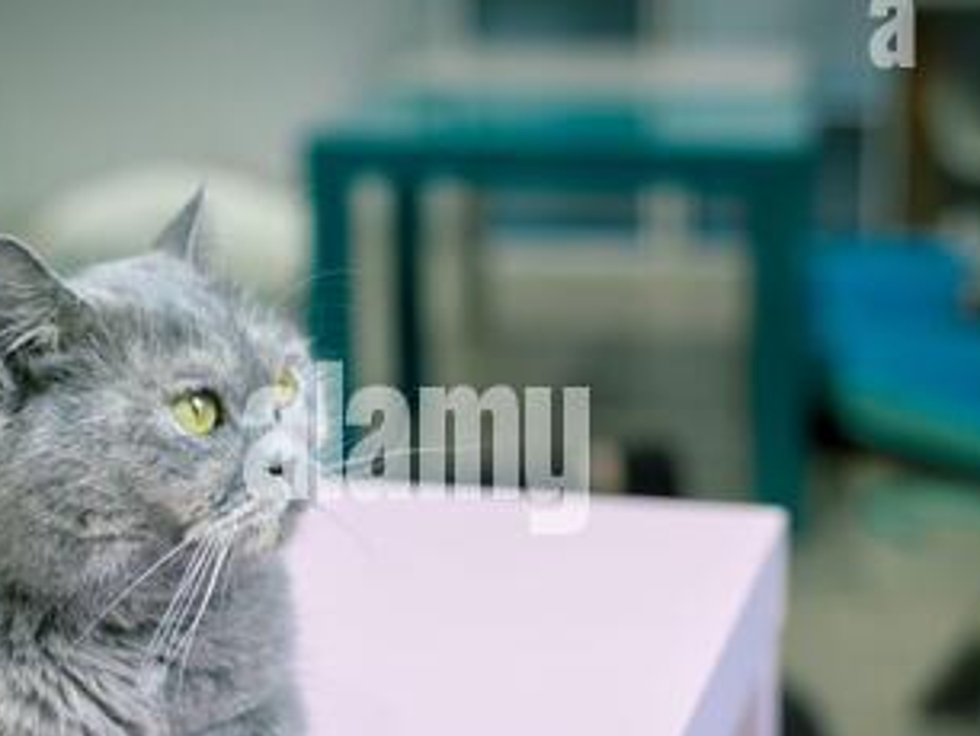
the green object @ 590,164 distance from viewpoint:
11.6 ft
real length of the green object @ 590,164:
1.8 ft
